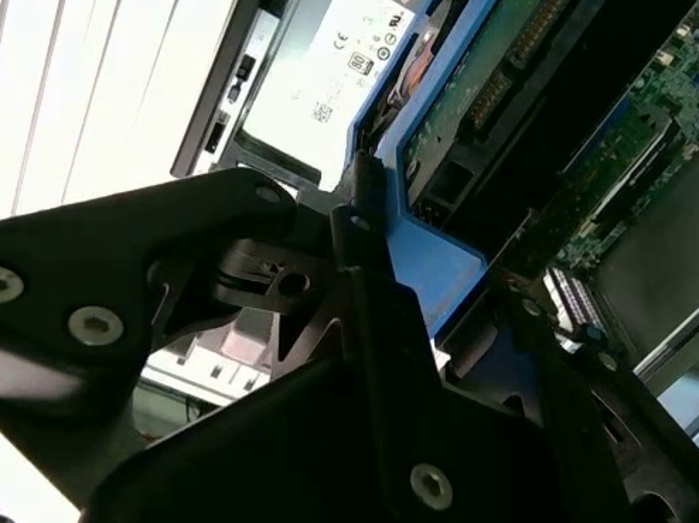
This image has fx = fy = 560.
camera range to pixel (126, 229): 8.8 cm.
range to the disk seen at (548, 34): 12.1 cm.
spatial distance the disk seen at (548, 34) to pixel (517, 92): 1.4 cm.
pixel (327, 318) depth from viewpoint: 10.0 cm.
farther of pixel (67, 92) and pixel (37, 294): Pixel (67, 92).
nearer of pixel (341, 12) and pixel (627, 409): Pixel (627, 409).
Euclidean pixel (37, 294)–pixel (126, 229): 1.9 cm.
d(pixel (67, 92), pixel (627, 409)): 49.7 cm.
